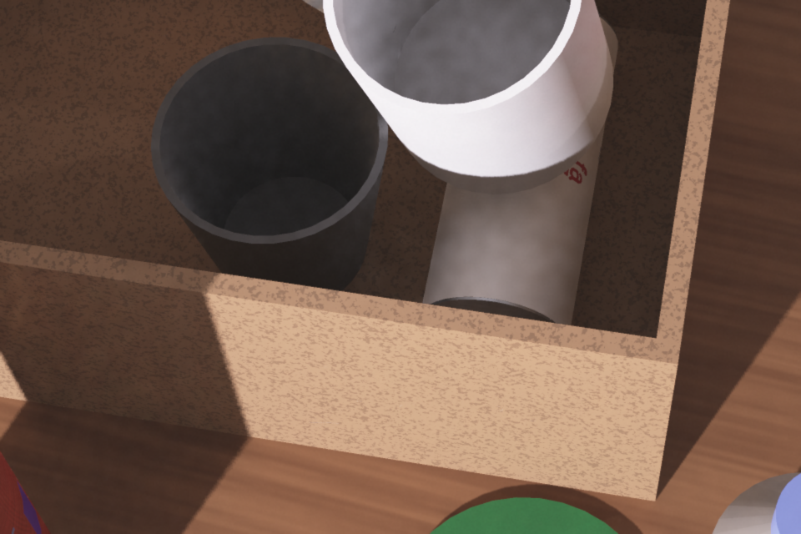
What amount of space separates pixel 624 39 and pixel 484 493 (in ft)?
0.642

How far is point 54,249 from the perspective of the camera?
2.151 feet

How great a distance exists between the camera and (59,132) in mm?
812

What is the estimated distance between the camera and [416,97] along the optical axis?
2.393 ft

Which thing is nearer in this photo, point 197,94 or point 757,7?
point 197,94

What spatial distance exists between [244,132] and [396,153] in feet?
0.215

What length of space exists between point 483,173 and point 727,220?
0.132 meters

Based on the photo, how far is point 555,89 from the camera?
637 millimetres

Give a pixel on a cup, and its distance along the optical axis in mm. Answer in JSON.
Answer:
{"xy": [274, 161], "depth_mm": 784}

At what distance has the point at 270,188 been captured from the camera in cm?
79.1

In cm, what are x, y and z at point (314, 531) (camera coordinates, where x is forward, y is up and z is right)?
(73.6, -9.3, -3.0)

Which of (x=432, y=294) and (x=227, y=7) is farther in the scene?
(x=227, y=7)

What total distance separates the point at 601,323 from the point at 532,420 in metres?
0.086

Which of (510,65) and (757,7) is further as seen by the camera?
(757,7)

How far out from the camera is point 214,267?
782 millimetres

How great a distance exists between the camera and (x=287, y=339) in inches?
26.24

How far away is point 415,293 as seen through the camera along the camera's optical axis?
0.772 meters

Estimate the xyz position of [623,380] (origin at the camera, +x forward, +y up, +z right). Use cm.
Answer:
(64.6, -3.5, 6.9)
